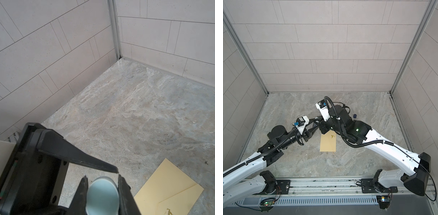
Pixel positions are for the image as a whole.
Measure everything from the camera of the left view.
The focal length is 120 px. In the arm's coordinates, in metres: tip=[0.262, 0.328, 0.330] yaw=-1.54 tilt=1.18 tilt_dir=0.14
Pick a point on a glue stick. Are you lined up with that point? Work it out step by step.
Glue stick: pixel (102, 194)
Going straight down, the gripper lands at: (102, 185)
Error right in the image ≈ 0.003 m
Error up in the image ≈ -0.008 m
Image right, in the arm's axes = (cos(yaw), sin(yaw)) = (cos(-1.54), sin(-1.54)) = (0.031, -1.000)
Image up, in the arm's axes = (-sin(yaw), cos(yaw)) = (1.000, 0.031)
Move = error right · image right + error up · image up = 0.003 · (0.031, -1.000) + (-0.008) · (1.000, 0.031) = (-0.008, -0.003) m
Goal = tip + move = (0.262, 0.328) + (-0.008, -0.003) = (0.254, 0.325) m
Length of the move = √((-0.008)² + (-0.003)²) = 0.009 m
Lined up (within 0.02 m)? 0.009 < 0.02, so yes
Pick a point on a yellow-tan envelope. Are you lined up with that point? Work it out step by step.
Yellow-tan envelope: pixel (170, 187)
Going straight down, the gripper lands at: (102, 185)
Error right in the image ≈ 0.115 m
Error up in the image ≈ 0.049 m
Image right, in the arm's axes = (cos(yaw), sin(yaw)) = (cos(-1.54), sin(-1.54)) = (0.031, -1.000)
Image up, in the arm's axes = (-sin(yaw), cos(yaw)) = (1.000, 0.031)
Move = error right · image right + error up · image up = 0.115 · (0.031, -1.000) + 0.049 · (1.000, 0.031) = (0.053, -0.113) m
Goal = tip + move = (0.262, 0.328) + (0.053, -0.113) = (0.315, 0.215) m
Length of the move = √(0.053² + (-0.113)²) = 0.125 m
Lined up (within 0.02 m)? 0.125 ≥ 0.02, so no
